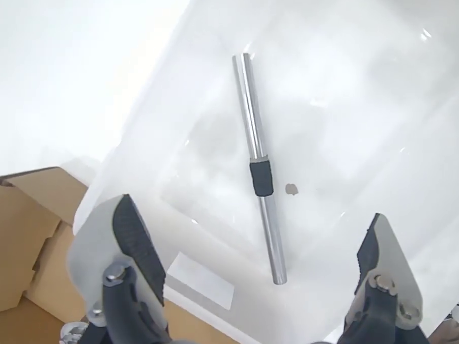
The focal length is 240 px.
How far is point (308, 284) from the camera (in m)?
0.276
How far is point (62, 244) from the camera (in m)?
0.276
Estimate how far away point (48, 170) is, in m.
0.227
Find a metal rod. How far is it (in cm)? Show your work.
Pixel: (254, 138)
Endpoints: (240, 56), (281, 284)
Size in the image = √((281 - 240)² + (284 - 56)²) = 232 px
True size ≈ 22.5 cm
Distance = focal length · true size / size in the image = 240 · 22.5 / 232 = 23.3 cm
